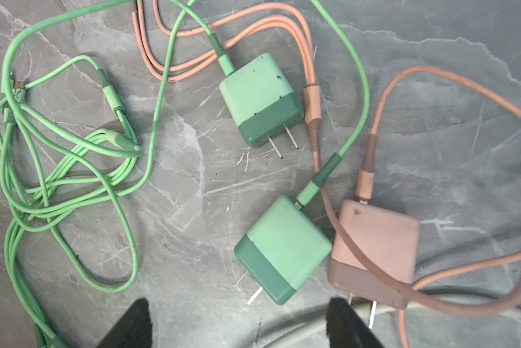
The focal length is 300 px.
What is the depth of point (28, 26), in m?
0.286
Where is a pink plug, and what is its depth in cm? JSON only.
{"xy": [376, 249], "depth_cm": 16.1}
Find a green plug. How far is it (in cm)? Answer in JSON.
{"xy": [283, 249], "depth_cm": 17.3}
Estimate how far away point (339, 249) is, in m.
0.167
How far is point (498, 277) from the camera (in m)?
0.166
